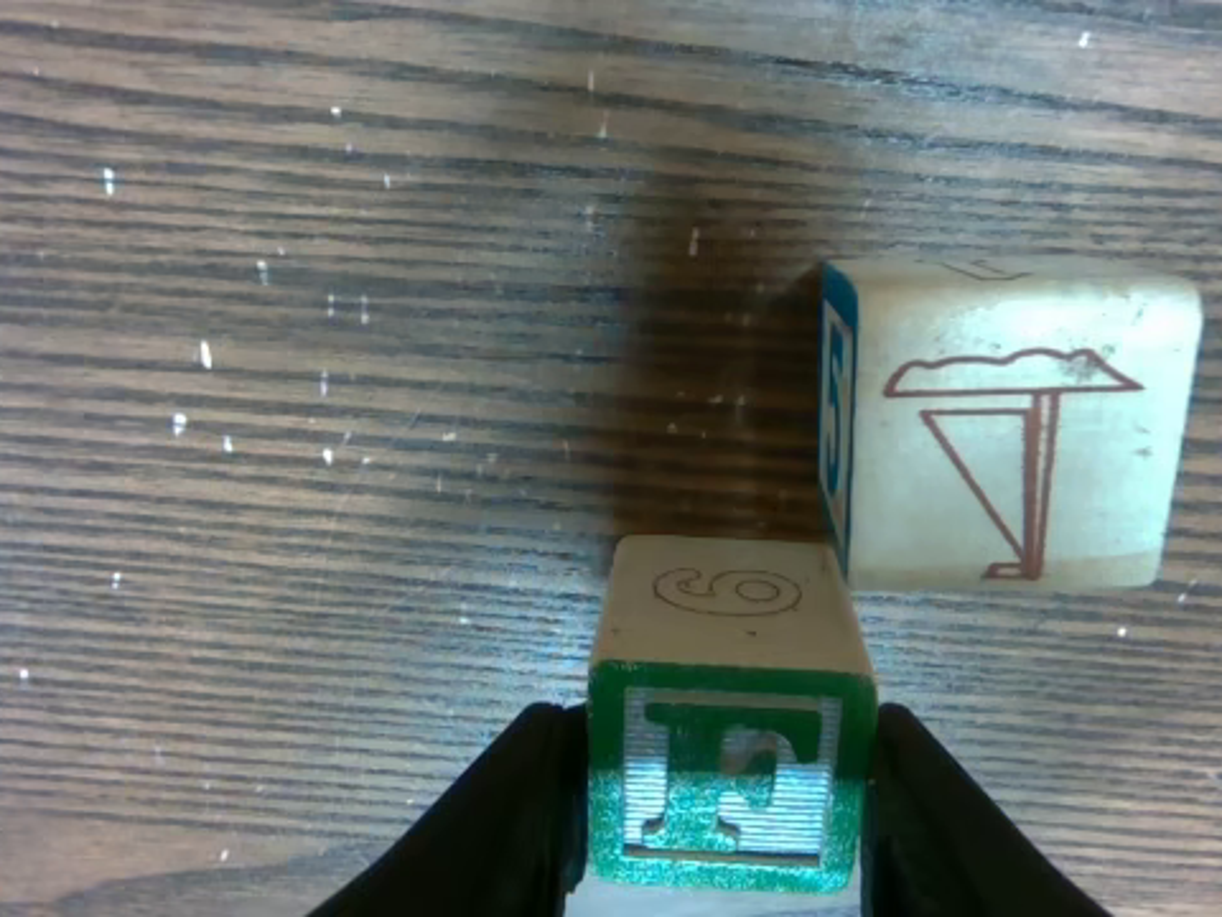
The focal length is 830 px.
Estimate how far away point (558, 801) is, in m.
0.09
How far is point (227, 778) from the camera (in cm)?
12.9
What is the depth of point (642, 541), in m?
0.11
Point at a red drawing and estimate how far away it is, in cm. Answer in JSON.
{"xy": [1042, 373], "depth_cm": 7.4}
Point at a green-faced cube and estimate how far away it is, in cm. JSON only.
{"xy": [731, 686], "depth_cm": 8.4}
